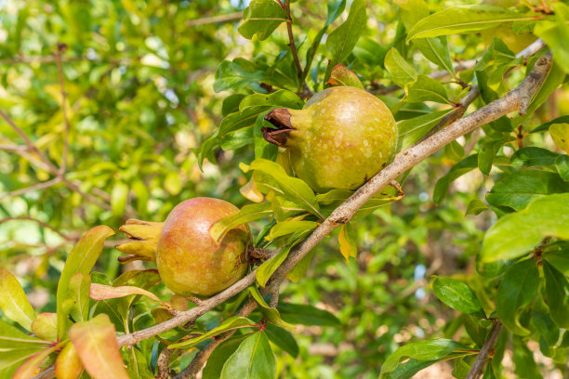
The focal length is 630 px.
How far away does the green pomegranate at x=336, y=137 sit from the point where this was shot, in centimetres?
36.8 cm
Does the width of the green pomegranate at x=336, y=137 exceed 4.1 cm? Write 1 for yes and 0 for no.
1
the brown dried sepal at x=280, y=124 how wide
Use centimetres.
2.2 cm
